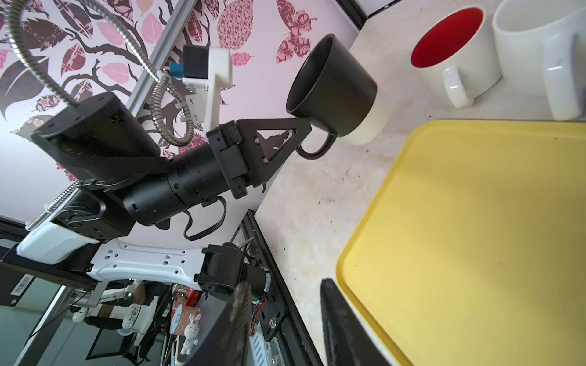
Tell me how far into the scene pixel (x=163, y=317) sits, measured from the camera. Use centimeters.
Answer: About 105.6cm.
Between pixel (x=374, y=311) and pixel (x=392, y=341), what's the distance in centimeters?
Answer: About 3.2cm.
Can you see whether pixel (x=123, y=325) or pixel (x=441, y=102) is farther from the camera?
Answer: Pixel (x=123, y=325).
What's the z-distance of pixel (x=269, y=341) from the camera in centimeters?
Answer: About 36.8cm.
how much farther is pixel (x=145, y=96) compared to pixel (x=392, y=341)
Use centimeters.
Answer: About 31.7cm.
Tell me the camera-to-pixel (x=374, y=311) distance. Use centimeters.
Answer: About 25.9cm.
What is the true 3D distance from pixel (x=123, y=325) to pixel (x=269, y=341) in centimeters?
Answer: About 108.3cm.
